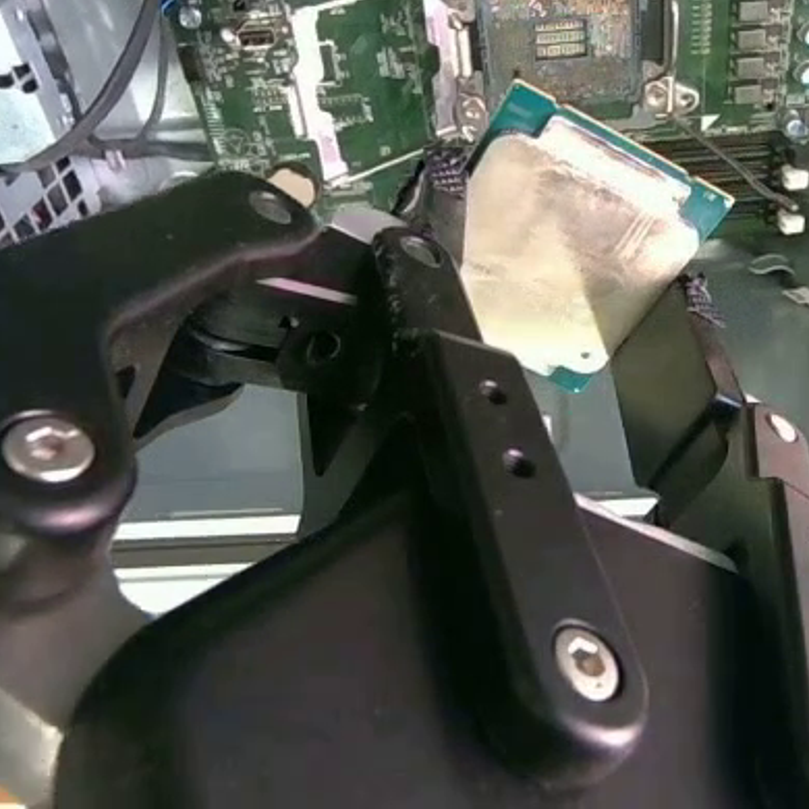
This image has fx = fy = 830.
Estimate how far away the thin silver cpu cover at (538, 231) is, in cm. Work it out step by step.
Physical span ~ 4.0 cm
Edges: (469, 191), (656, 298)
Span in the image = sqrt((656 - 469)**2 + (298 - 191)**2) = 215 px
Depth = focal length * physical span / span in the image = 830 * 4.0 / 215 = 15.4 cm
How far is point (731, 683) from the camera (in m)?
0.075
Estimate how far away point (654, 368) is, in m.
0.144
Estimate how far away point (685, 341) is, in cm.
13.9
